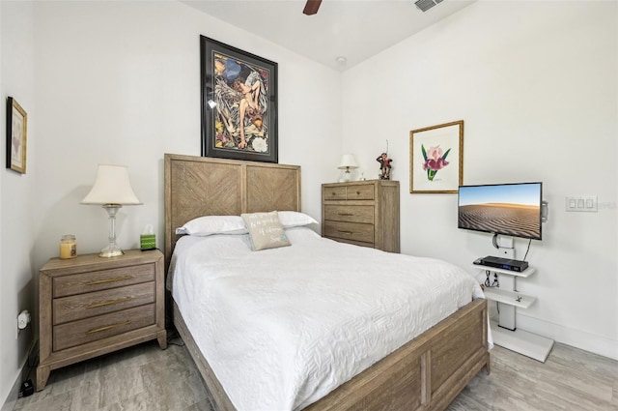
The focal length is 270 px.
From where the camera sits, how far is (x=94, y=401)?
149 cm

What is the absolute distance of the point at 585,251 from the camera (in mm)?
2029

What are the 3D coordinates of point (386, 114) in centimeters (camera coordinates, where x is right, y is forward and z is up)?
(98, 336, 114)

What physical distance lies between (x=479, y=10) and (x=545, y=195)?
5.98 feet

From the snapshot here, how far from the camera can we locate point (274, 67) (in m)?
3.20

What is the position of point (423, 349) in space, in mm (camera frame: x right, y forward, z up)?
(520, 1215, -654)

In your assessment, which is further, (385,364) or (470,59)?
(470,59)

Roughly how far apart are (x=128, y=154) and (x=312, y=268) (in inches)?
74.7

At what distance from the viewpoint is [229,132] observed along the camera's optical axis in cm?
285

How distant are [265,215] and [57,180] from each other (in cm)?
160

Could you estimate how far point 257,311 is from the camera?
1052 mm

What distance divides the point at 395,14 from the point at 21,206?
3.47m

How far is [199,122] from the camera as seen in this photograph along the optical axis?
8.79 ft

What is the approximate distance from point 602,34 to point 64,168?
13.6ft

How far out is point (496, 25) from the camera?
2.43 meters

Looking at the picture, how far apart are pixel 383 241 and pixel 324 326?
2.18 m

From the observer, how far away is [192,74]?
2.64 metres

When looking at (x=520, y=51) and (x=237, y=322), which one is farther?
(x=520, y=51)

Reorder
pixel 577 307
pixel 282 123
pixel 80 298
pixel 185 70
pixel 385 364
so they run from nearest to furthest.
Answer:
pixel 385 364 < pixel 80 298 < pixel 577 307 < pixel 185 70 < pixel 282 123

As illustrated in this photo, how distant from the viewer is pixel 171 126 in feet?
8.29

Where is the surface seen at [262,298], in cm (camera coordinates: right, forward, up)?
(-20, 117, -40)

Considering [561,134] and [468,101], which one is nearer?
[561,134]

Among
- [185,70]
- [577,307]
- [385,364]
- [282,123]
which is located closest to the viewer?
[385,364]
